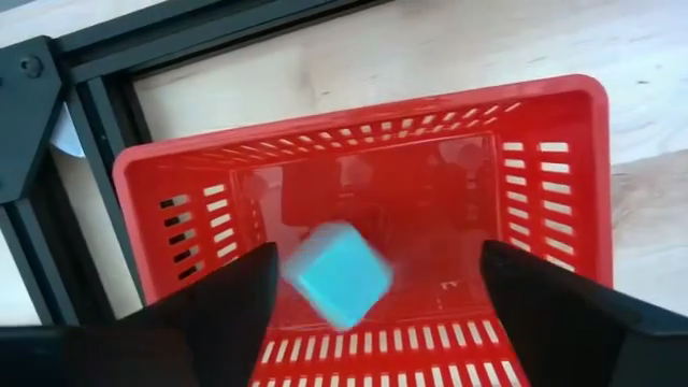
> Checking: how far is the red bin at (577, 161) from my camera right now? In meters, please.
0.108 meters
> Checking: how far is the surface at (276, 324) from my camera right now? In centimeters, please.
17.7 centimeters
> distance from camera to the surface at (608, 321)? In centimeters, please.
6.0 centimeters
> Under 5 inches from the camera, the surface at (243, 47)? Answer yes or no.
no
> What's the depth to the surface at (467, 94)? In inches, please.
4.0 inches
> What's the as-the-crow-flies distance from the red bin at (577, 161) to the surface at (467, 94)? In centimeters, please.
4.2 centimeters
